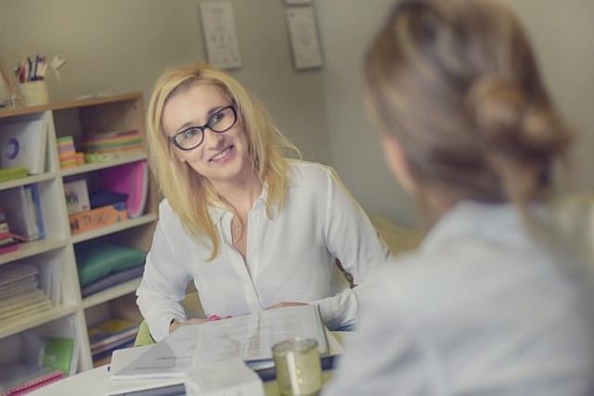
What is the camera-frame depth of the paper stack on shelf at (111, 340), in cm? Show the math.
Edge pixels: (90, 344), (140, 322)
True span across the view ≈ 22.3 cm
Span in the image = √((140 − 90)² + (344 − 322)²) = 55 px
Focal length ≈ 780 px
Depth = focal length × true span ÷ span in the image = 780 × 22.3 ÷ 55 = 316.3 cm
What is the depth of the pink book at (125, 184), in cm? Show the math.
Edge pixels: (130, 162), (130, 218)
True span across the view ≈ 22.2 cm
Span in the image = 218 − 162 = 56 px
Depth = focal length × true span ÷ span in the image = 780 × 22.2 ÷ 56 = 309.2 cm
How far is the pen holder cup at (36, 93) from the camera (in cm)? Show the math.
Edge pixels: (19, 92), (48, 92)
True span across the view ≈ 10.5 cm
Span in the image = 48 − 19 = 29 px
Depth = focal length × true span ÷ span in the image = 780 × 10.5 ÷ 29 = 282.4 cm
